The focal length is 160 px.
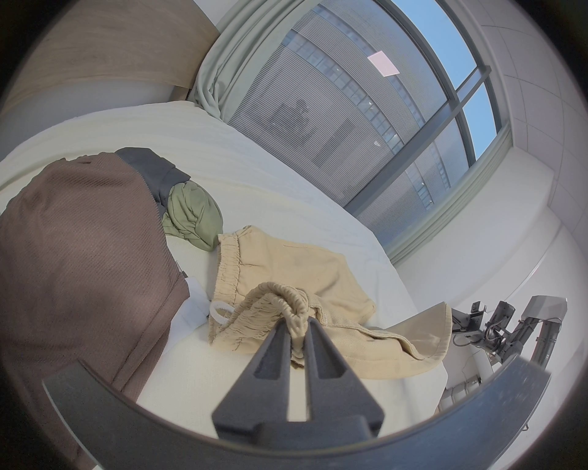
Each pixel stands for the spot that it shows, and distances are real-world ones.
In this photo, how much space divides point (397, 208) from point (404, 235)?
33.5 centimetres

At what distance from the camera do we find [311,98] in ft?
2.920

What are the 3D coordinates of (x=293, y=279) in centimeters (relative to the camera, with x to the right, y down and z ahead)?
(0.0, 8.8, 31.4)

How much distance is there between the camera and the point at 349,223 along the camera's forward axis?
1073 millimetres

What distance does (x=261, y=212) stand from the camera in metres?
0.413

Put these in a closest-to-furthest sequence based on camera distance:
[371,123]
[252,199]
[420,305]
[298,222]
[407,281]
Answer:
[252,199]
[298,222]
[371,123]
[420,305]
[407,281]

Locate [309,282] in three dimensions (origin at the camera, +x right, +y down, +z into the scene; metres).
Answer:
(0.034, 0.103, 0.338)

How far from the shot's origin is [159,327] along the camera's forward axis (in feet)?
0.364

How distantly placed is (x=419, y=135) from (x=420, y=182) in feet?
1.579

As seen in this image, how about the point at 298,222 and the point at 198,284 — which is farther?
the point at 298,222

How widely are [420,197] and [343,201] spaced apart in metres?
0.893

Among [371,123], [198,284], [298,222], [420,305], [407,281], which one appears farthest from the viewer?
[407,281]

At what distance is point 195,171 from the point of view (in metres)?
0.332

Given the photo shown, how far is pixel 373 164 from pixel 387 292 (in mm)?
1143

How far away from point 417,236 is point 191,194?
2.060 m

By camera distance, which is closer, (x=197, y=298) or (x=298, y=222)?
(x=197, y=298)

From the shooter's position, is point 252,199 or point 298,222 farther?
point 298,222

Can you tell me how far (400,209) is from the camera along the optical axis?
150.1 cm

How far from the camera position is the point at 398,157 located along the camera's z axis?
3.908 ft

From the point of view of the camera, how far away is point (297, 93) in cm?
85.5

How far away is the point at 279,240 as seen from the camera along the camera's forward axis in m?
0.381

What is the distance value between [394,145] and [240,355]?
1.695 meters

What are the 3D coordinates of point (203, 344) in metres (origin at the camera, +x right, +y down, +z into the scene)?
(-0.107, 0.128, 0.149)
